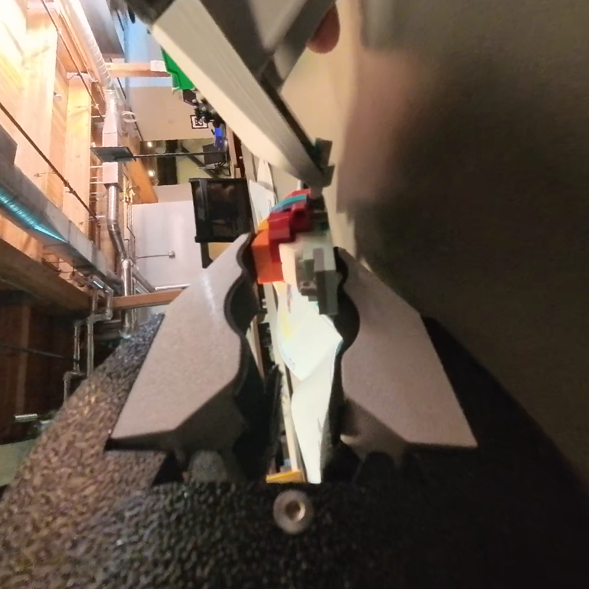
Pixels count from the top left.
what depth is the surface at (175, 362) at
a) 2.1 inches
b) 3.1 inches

b) 3.1 inches

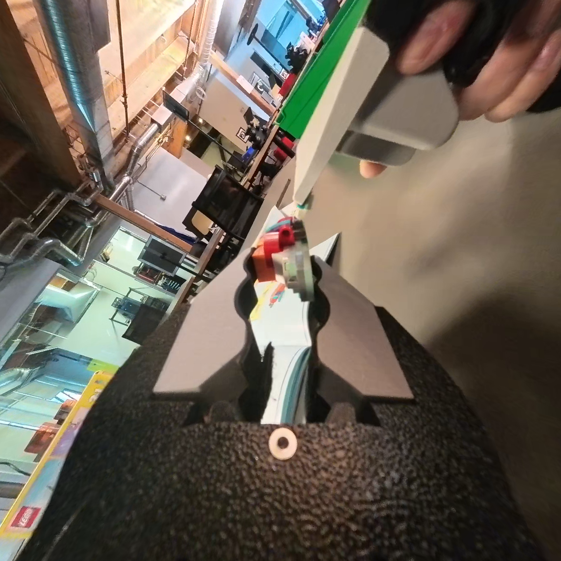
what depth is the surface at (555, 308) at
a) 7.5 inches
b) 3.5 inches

b) 3.5 inches

